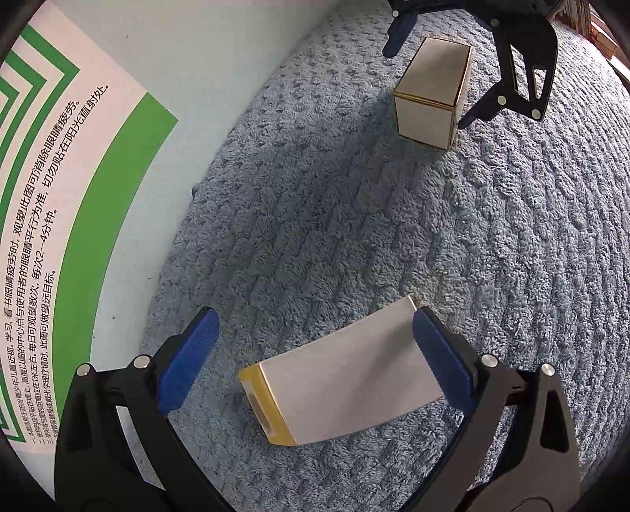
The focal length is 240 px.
1. Taking depth into account, what's the distance between point (420, 183) and point (200, 141)? Measure in cm. Digits only.
25.3
2. How much distance lies between point (142, 129) and point (270, 94), point to point? Measure in cm. Digits only.
17.7
3. Give the depth of point (142, 129) relative to the camera. Measure in cm. Digits only.
18.4
4. Figure out whether point (420, 183) or point (270, 94) is nearer the camera.
point (420, 183)
5. If I'm looking through this camera, how far away is point (176, 81)? Measure in cm. Digits only.
19.2
6. How far back from the lens is point (135, 122)? Measure in cm. Digits only.
17.4
